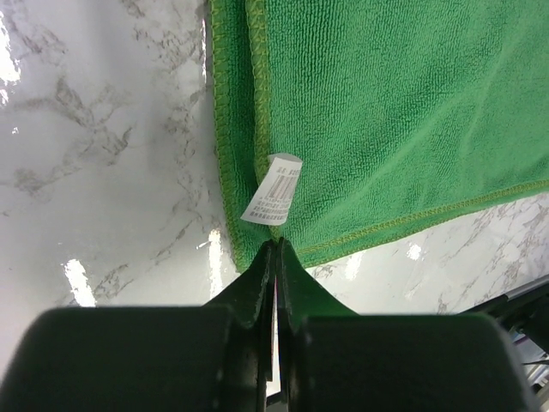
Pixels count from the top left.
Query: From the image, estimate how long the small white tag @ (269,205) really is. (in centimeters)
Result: 3.0 centimeters.
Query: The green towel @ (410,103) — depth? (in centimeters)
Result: 14.5 centimeters.
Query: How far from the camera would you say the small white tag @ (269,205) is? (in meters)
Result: 0.134 meters.
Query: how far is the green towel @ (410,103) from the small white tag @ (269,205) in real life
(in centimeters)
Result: 7.6 centimeters.
